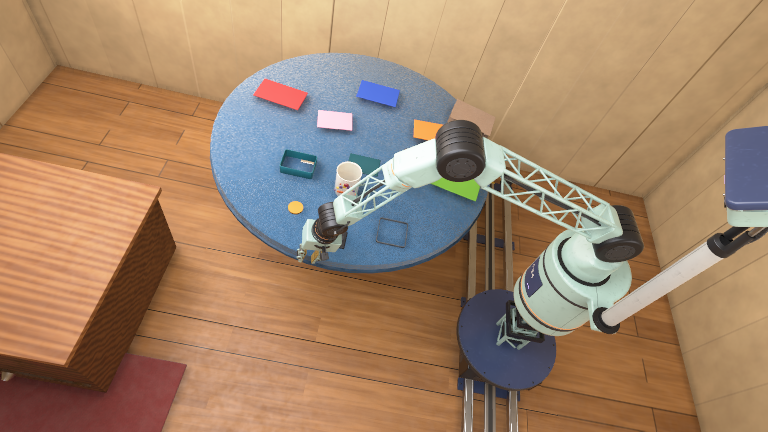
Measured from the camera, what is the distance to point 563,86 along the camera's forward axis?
2615 mm

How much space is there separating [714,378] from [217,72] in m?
3.300

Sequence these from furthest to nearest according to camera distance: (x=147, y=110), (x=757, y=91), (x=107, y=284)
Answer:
(x=147, y=110), (x=757, y=91), (x=107, y=284)

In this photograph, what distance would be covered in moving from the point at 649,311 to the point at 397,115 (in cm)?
192.4

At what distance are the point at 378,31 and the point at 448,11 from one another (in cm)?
39.2

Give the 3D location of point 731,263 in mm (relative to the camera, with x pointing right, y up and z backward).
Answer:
(1832, -250, -2407)

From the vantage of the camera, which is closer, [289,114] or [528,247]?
[289,114]

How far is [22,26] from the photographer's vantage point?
8.689 ft

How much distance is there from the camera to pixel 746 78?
7.951 feet

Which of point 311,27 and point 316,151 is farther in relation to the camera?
point 311,27

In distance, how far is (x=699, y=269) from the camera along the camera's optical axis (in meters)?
1.130

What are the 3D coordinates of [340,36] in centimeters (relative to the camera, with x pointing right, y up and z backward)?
(-24.3, 100.2, -254.8)

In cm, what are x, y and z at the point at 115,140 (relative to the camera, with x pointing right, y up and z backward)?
(-161.5, 45.4, -274.6)

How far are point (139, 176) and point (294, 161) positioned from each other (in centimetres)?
122.6

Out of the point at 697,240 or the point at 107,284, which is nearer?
the point at 107,284

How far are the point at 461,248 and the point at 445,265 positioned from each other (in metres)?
0.167

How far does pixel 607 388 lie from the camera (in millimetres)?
2414

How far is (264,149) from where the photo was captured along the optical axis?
6.473 ft

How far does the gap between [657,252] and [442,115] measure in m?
1.815

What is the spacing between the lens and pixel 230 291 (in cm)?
234.8

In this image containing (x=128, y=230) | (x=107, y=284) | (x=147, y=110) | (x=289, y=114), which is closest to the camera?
(x=107, y=284)

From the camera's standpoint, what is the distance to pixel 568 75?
255.3 cm

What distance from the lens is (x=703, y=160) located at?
108.82 inches
